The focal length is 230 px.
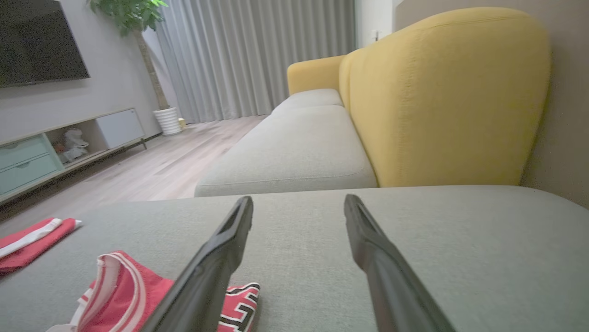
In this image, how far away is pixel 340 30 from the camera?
319.5cm

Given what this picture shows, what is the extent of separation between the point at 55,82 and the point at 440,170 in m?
3.183

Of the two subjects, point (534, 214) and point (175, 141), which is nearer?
point (534, 214)

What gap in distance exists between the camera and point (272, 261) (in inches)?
11.74

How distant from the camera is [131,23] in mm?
2733

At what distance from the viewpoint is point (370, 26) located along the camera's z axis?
7.055 feet

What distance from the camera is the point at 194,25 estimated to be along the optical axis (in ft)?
11.028

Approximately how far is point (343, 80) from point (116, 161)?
8.192 ft

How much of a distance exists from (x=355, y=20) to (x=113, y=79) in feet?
10.535

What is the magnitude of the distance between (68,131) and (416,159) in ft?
9.605

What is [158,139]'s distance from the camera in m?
3.147

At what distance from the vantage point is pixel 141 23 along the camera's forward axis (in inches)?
108.97

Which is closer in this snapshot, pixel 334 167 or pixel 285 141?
pixel 334 167

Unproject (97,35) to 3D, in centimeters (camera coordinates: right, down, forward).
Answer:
(-227.3, -171.5, 247.6)

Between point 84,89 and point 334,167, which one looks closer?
point 334,167

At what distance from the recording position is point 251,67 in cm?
353.5

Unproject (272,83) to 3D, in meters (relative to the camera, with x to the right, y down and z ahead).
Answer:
(-0.365, -1.610, 3.616)
